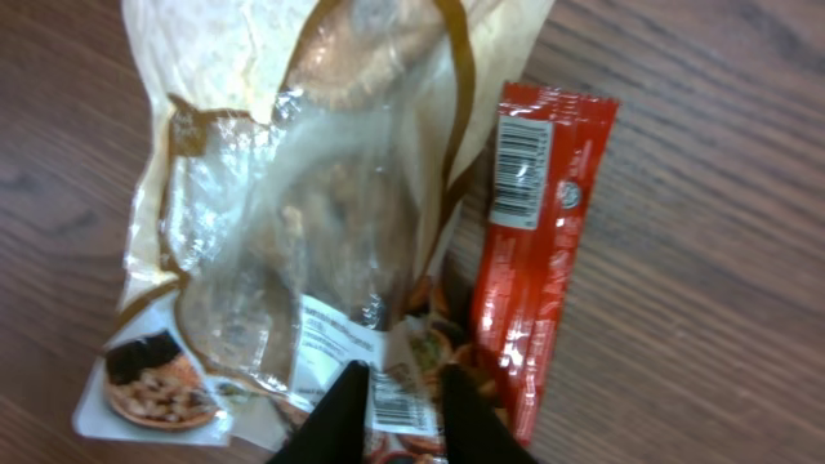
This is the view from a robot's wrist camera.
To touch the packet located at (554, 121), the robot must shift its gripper two inches right, two inches up and two inches forward.
